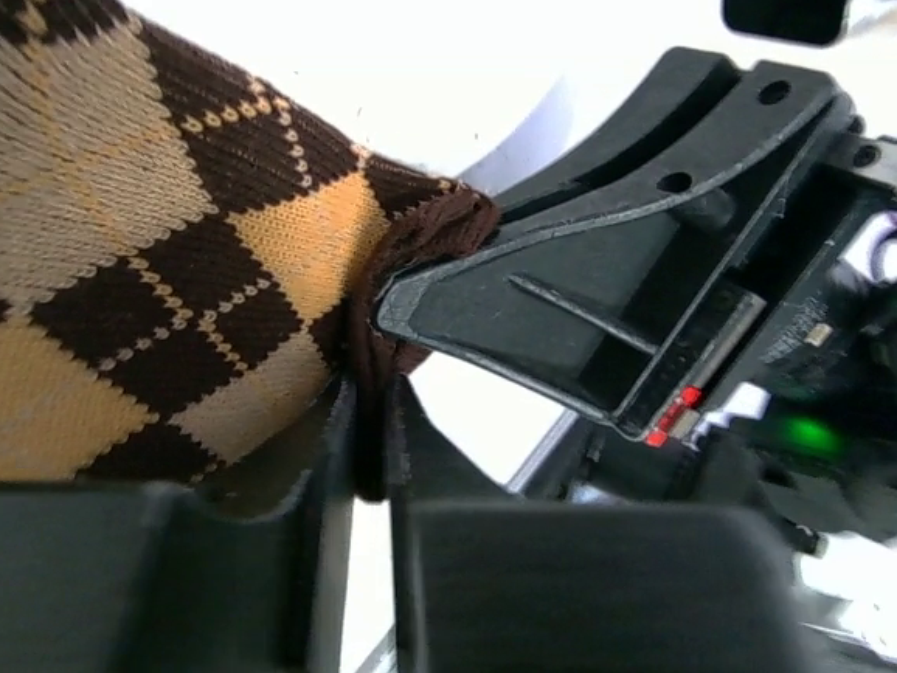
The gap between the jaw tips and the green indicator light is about 20.0 centimeters.
